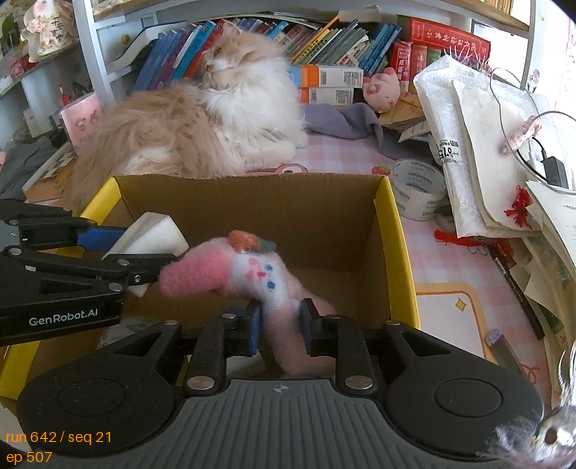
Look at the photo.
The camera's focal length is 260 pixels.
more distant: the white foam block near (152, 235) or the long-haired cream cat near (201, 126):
the long-haired cream cat
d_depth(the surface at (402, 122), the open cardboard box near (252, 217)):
7.0 inches
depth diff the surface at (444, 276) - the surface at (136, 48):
-6.1 inches
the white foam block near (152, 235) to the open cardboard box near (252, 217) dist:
3.7 inches
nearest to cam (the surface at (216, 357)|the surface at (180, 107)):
the surface at (216, 357)
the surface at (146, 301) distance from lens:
9.9 inches
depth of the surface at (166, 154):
12.5 inches
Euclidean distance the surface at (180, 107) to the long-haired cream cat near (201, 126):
1.7 inches
